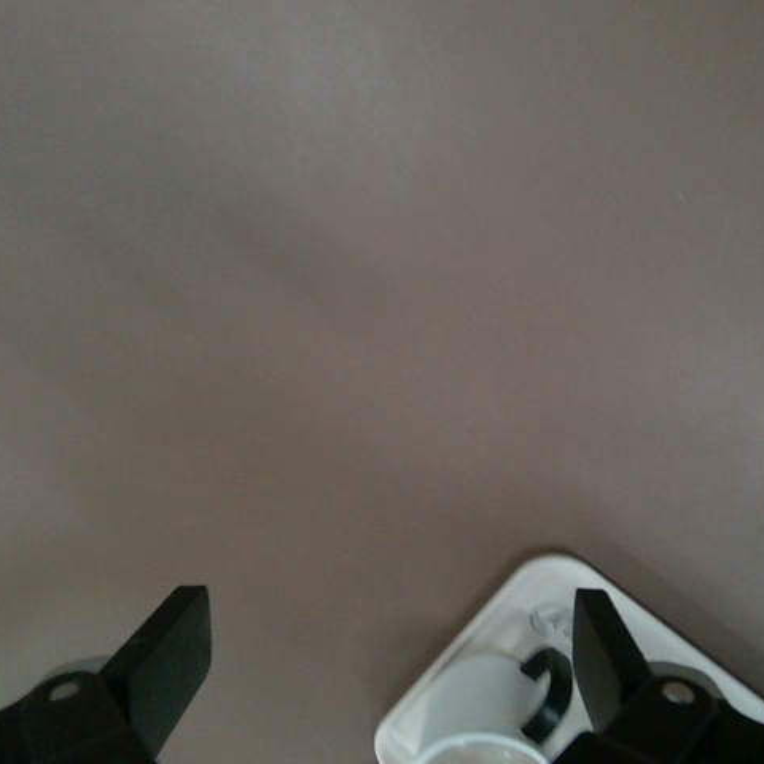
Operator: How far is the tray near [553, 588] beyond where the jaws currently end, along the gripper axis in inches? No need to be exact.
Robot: 9
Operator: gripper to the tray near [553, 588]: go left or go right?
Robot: right
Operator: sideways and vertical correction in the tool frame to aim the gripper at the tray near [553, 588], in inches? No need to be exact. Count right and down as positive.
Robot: [4, 4]
